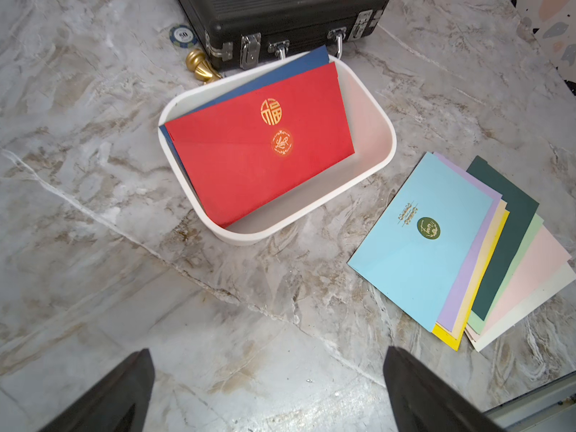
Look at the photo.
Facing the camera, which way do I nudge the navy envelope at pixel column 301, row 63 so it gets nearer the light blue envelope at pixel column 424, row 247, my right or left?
left
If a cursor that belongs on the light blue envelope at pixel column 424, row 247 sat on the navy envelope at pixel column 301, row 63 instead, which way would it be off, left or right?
left
